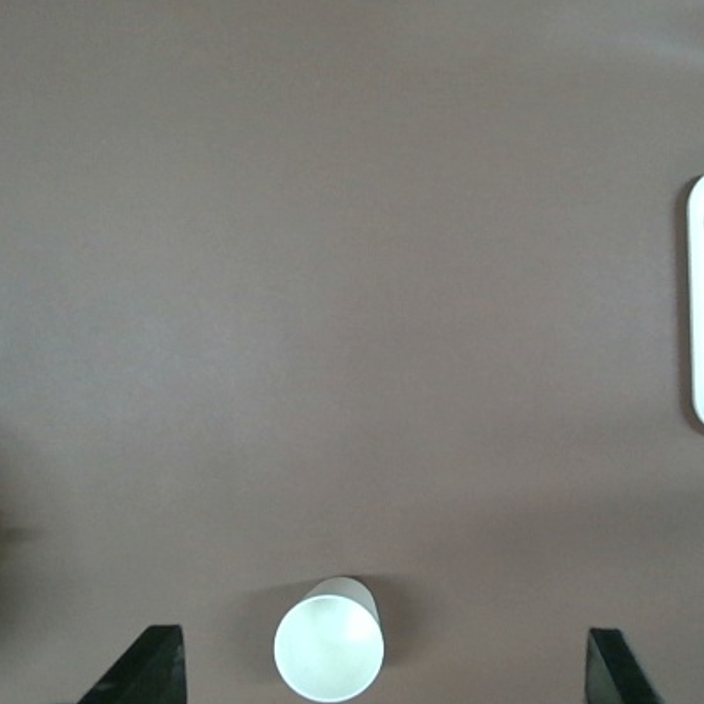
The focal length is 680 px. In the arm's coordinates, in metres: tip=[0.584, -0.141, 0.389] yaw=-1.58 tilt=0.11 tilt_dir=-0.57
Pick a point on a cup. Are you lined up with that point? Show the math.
Cup: pixel (330, 638)
Spot straight below the gripper: (389, 484)
Offset right in the picture ≈ -0.043 m
Offset up in the picture ≈ -0.096 m
Picture right, in the arm's axes = (cos(yaw), sin(yaw)) = (cos(-1.58), sin(-1.58)) = (-0.009, -1.000)
Picture up, in the arm's axes = (-sin(yaw), cos(yaw)) = (1.000, -0.009)
Move = offset right × picture right + offset up × picture up = -0.043 × (-0.009, -1.000) + (-0.096) × (1.000, -0.009) = (-0.096, 0.044) m
Goal = tip + move = (0.584, -0.141) + (-0.096, 0.044) = (0.488, -0.097) m
Distance to move = √((-0.096)² + 0.044²) = 0.106 m
Lined up (within 0.02 m)? 0.106 ≥ 0.02, so no
